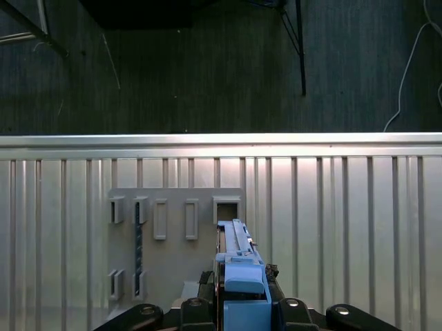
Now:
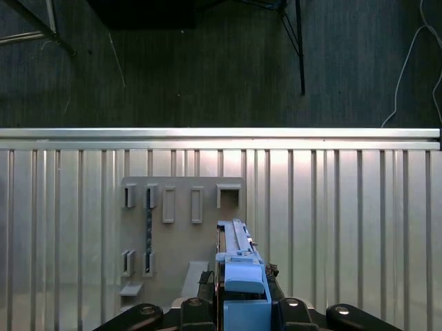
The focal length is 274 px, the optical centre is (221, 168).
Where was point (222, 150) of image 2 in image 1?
[218, 158]
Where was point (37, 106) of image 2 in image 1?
[29, 110]
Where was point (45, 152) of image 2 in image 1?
[24, 161]
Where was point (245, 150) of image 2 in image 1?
[244, 158]
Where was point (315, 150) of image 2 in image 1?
[321, 157]
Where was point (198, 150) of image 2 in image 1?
[192, 159]
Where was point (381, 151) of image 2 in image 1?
[393, 157]
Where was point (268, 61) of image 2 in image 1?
[267, 61]
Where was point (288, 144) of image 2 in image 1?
[291, 151]
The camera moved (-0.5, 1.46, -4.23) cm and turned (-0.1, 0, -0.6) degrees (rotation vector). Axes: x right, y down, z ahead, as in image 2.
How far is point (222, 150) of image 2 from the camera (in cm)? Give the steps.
Same point in image 1: (218, 158)
Lens distortion: small
Without the rotation = (218, 158) rotated by (0.1, 0, 0.6) degrees = (218, 157)
Disparity in y = 157 - 150 = 7 px, too small to triangulate
Depth: about 46.7 cm
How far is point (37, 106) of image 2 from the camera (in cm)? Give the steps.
Same point in image 1: (29, 110)
Lens distortion: small
Without the rotation = (29, 110) rotated by (0.1, 0, 0.6) degrees = (30, 107)
Disparity in x = 30 - 37 = -7 px, too small to triangulate
Depth: about 128.4 cm
